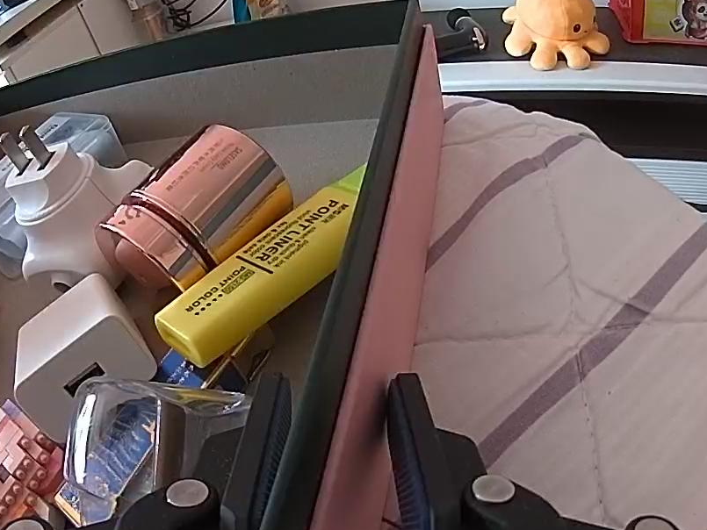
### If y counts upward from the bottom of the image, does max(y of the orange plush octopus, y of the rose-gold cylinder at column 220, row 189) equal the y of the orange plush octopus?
yes

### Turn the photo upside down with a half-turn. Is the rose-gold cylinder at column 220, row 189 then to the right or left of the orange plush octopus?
right

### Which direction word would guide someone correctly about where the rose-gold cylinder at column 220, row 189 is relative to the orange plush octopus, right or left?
left

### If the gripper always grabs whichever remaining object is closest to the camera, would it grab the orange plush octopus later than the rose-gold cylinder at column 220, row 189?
yes

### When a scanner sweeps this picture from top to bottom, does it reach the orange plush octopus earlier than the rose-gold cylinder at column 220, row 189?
yes

